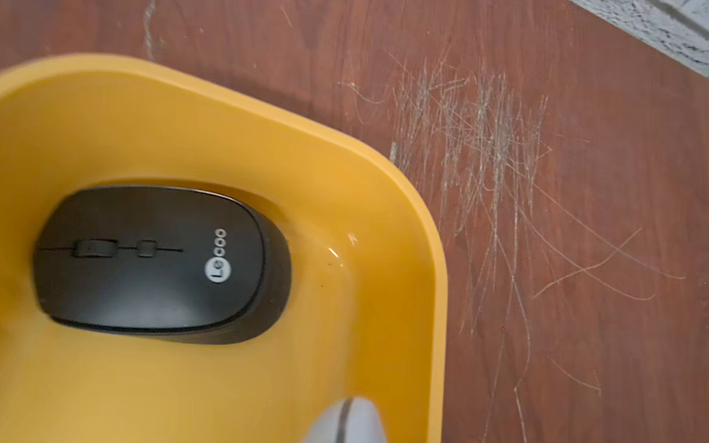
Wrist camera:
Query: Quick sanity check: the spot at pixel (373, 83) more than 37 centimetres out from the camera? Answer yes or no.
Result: No
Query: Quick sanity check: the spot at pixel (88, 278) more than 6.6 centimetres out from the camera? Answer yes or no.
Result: Yes
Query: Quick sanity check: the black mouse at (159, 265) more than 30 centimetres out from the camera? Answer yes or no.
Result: No
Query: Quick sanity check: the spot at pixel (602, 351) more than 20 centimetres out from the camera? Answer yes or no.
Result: Yes
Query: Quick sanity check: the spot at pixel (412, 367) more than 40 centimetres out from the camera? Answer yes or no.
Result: No
